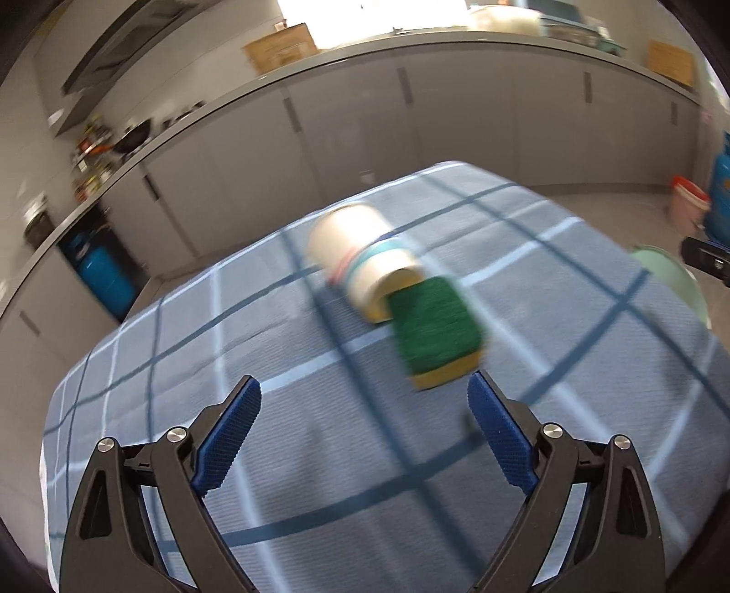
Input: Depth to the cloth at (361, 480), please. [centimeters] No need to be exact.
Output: about 14 cm
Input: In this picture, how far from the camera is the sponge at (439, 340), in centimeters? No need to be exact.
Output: about 16 cm
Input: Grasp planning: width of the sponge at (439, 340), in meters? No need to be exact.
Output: about 0.05 m
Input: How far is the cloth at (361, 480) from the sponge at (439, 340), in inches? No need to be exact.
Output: about 4 in
